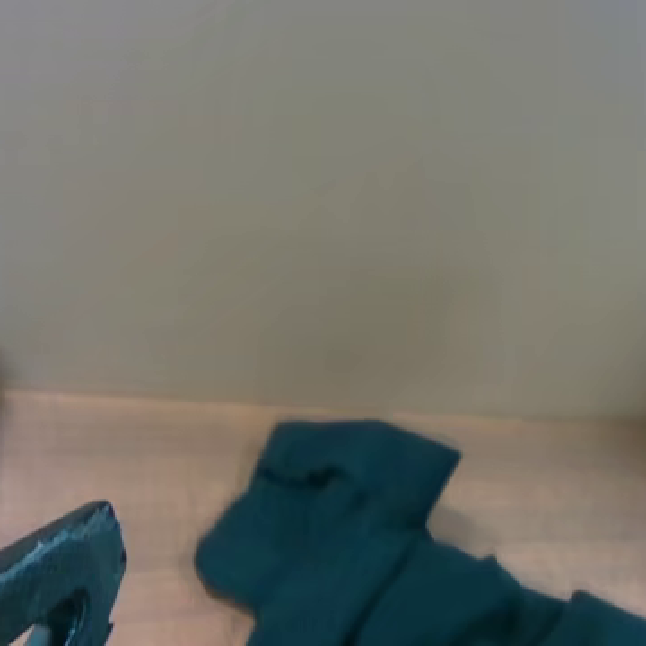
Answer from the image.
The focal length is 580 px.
Looking at the image, is the black fabric at (x=318, y=549) situated on the gripper's left or right? Answer in a sentence.
Answer:
Aligning the TCP with the black fabric at (x=318, y=549) requires a shift to the left.
How much do I need to move up or down, in my own frame, to center the gripper on the black fabric at (x=318, y=549), in centimeters? Answer in a sentence.
Answer:
In the gripper's frame, the black fabric at (x=318, y=549)'s up/down displacement from the approach line is 26 centimetres down.
Given the gripper's current pointing direction, how far ahead of the fingertips is the black fabric at (x=318, y=549), in centimeters? Answer in a sentence.
Answer:
Measured along the approach axis, the fingertips are short of the black fabric at (x=318, y=549) by 24 centimetres.
